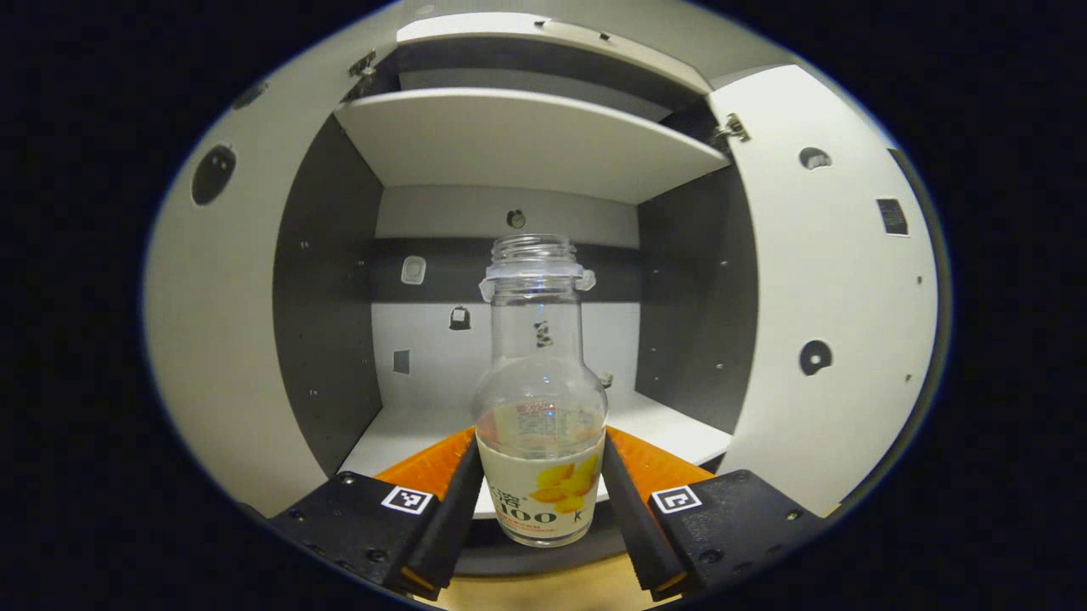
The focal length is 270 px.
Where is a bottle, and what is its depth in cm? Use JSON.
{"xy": [541, 400], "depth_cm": 9.7}
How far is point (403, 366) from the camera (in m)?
0.386
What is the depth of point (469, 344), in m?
0.415
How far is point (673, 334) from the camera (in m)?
0.412
